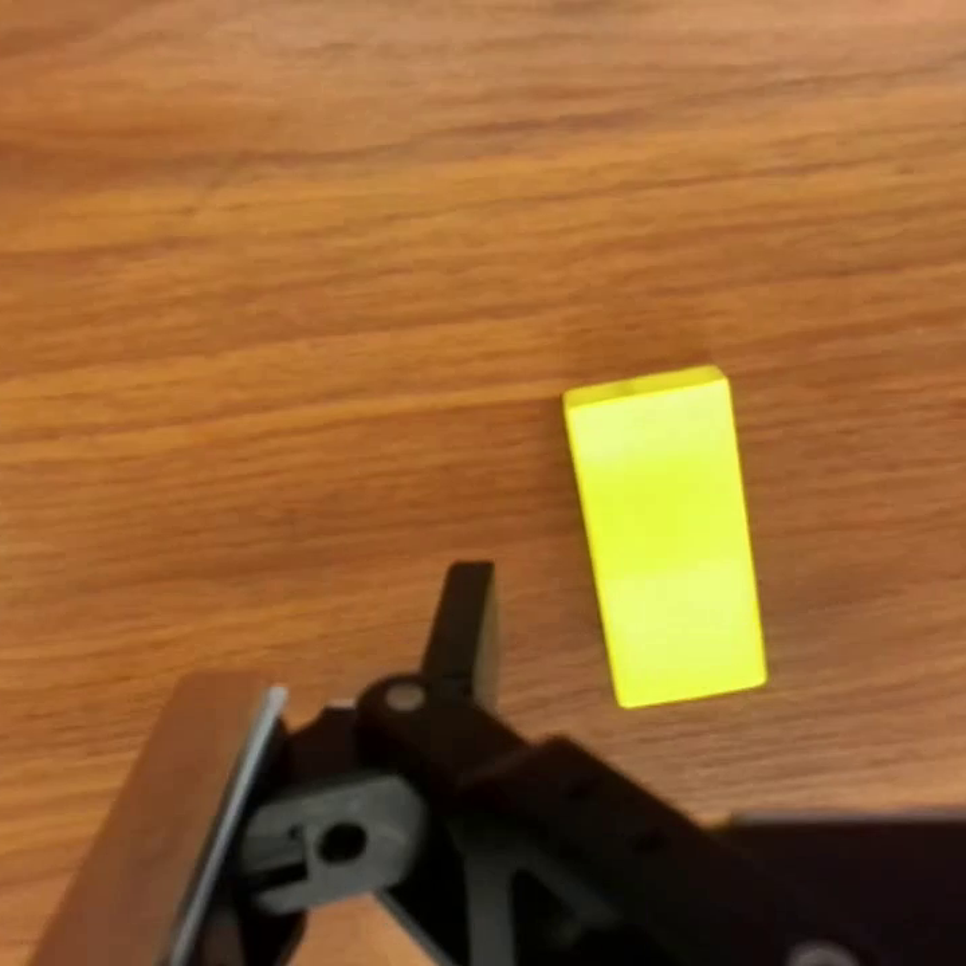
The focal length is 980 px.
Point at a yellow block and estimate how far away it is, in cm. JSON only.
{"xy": [652, 444], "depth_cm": 16.3}
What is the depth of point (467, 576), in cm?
14.6
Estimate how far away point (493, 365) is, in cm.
18.2
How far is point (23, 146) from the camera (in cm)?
17.0
